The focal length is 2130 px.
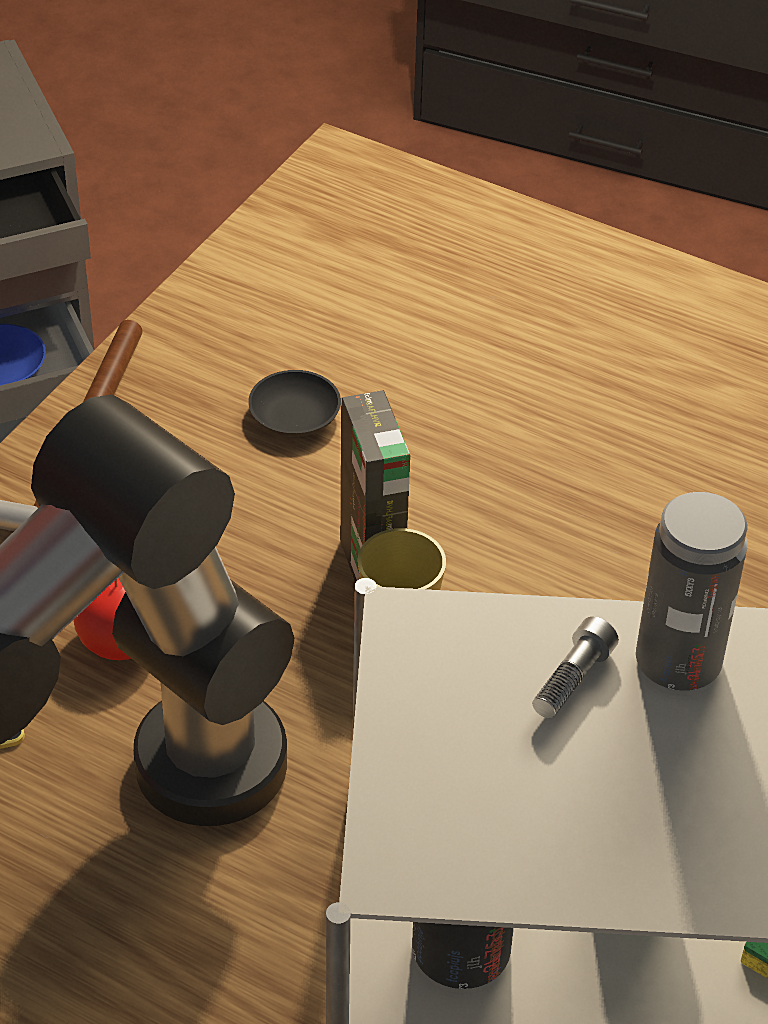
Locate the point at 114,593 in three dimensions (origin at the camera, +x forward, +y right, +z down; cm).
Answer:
(186.5, -23.6, 7.1)

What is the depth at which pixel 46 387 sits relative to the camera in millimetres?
3043

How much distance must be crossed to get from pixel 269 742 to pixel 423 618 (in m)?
0.255

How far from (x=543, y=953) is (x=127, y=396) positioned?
2.473ft

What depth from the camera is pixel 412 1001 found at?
1.669 m

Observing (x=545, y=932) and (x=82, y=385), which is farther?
(x=82, y=385)

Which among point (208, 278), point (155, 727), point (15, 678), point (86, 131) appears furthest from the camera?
point (86, 131)

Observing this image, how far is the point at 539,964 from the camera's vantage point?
1694mm

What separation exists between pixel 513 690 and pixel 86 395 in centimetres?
71.8

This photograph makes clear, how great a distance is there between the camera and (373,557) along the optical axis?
6.201 feet

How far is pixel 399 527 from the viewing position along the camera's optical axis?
74.67 inches

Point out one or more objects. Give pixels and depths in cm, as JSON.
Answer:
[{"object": "box", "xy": [371, 472], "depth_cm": 183.6}, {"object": "jar", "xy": [691, 590], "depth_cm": 148.7}]

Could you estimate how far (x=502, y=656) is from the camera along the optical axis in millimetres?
1592

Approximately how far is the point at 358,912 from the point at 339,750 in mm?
417

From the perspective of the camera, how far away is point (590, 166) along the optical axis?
3668 millimetres

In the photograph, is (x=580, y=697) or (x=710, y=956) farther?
(x=710, y=956)

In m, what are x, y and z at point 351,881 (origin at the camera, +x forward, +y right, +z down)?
(1.450, -0.022, 0.251)

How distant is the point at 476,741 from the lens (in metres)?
1.536
